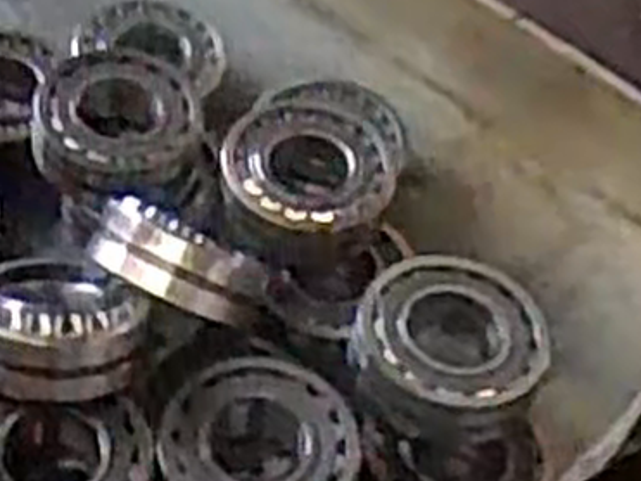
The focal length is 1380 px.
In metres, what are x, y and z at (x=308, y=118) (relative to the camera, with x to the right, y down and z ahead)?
(-0.009, -0.085, 0.970)

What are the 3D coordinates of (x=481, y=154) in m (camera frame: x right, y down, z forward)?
(0.120, -0.066, 1.090)

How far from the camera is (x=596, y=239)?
1030mm

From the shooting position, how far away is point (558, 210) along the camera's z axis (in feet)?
3.43

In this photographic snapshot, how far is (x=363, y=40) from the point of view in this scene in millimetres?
1106

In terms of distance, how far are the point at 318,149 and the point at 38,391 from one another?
265mm

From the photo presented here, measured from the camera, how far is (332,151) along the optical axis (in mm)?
946

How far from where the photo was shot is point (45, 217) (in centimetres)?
96.9

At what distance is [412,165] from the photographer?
41.18 inches

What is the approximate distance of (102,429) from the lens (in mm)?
795

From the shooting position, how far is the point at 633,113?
101.1 cm

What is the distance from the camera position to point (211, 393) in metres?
0.81

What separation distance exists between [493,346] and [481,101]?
268 millimetres

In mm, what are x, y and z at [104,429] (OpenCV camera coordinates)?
(-125, 110, 796)

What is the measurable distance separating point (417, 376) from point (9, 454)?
249 mm
